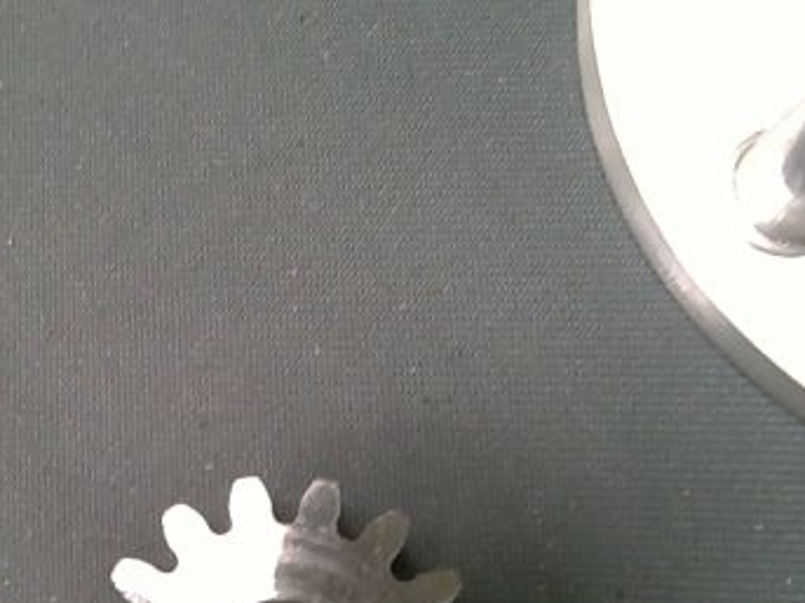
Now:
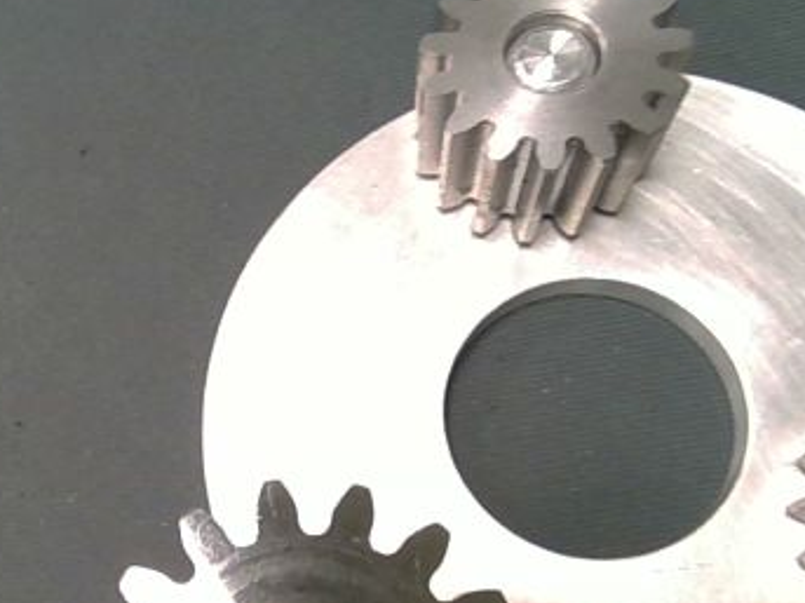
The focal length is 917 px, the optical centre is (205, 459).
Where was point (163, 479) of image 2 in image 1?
[501, 25]
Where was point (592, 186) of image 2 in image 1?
out of view
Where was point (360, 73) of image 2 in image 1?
out of view
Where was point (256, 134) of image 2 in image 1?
out of view
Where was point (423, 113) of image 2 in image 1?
out of view
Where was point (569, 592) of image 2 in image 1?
out of view
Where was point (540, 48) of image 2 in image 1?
out of view
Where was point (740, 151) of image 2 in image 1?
out of view
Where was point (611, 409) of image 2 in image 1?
out of view
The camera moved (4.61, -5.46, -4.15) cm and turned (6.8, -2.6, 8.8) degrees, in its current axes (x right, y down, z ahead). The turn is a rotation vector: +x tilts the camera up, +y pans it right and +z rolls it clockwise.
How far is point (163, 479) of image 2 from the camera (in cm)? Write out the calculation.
Same point in image 1: (501, 25)
Lens distortion: small
With the camera's turn undone = (501, 25) rotated by (-6.8, 2.6, -8.8) degrees = (472, 105)
Shift in y = 105 - 479 = -374 px
Pixels from centre = 105 - 459 = -354 px
Depth = (focal length · move down - pixels from centre · move ahead) / shift = (917 · (-5.46) - (-354) · (-4.15)) / (-374) = (-5006.82 - 1469.1) / (-374) = -6475.92 / (-374) = 17.3 cm
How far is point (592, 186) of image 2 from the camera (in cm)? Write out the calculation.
Same point in image 1: out of view, so can't triangulate
Depth by eye ≈ 14.6 cm
